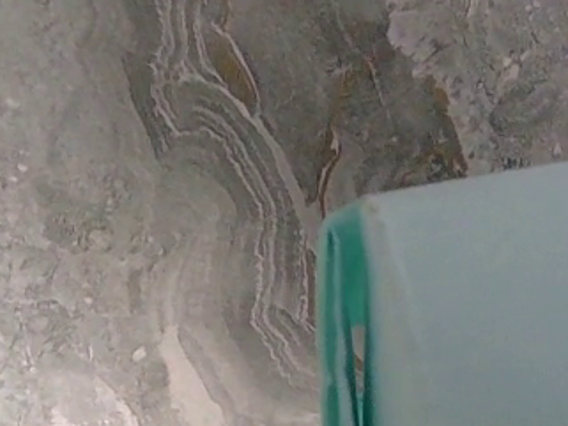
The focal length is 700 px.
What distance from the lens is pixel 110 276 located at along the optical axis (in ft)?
0.436

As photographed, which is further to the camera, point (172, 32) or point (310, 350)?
point (310, 350)

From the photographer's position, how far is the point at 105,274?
0.133 meters

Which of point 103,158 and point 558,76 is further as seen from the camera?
point 558,76

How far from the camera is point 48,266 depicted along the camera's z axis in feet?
0.424

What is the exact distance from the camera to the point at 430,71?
143 millimetres

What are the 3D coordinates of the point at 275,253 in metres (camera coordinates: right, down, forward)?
(-0.002, 0.008, 0.142)

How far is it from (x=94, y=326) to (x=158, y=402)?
0.069ft

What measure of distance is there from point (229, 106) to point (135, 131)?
18 millimetres

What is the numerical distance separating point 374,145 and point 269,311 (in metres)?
0.040

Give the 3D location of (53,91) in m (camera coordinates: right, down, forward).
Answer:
(-0.038, -0.020, 0.123)

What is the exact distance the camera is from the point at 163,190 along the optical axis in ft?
0.434

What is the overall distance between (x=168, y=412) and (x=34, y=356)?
0.029 m

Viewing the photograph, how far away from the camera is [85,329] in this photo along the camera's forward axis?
0.134 metres

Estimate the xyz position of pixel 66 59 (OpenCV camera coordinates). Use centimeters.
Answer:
(-3.6, -2.5, 12.3)

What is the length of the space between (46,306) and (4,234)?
15 millimetres

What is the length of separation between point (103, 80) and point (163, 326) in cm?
4.7

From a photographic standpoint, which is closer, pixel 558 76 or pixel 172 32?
pixel 172 32

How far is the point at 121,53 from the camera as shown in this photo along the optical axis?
125 millimetres

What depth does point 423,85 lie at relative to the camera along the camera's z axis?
0.143 m

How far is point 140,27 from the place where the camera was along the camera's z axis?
12.5 cm
